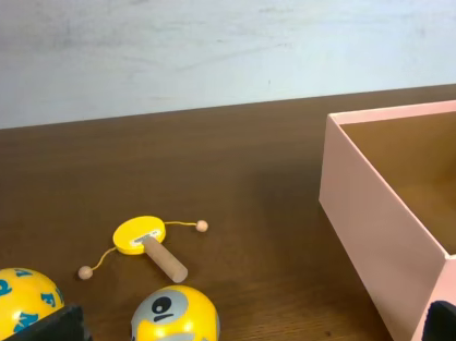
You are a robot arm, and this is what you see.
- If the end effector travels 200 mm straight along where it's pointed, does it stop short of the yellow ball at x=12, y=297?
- Nope.
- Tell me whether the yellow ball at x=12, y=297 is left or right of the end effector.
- My answer: left.
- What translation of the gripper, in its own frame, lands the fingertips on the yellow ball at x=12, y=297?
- Shift 157 mm left, 84 mm down and 101 mm forward.
